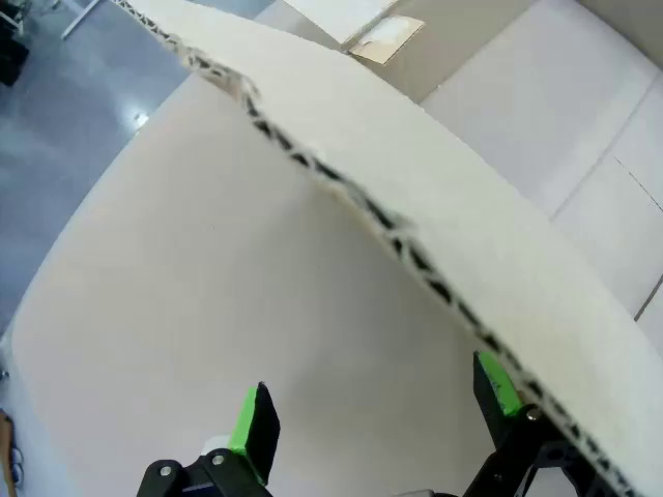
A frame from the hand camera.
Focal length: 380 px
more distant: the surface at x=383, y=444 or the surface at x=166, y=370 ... surface at x=166, y=370
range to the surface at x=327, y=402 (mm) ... 242
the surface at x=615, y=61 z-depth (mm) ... 220
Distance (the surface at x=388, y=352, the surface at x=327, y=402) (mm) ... 54
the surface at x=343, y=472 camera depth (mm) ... 232
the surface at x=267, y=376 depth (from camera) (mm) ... 254
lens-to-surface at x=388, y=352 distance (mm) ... 237
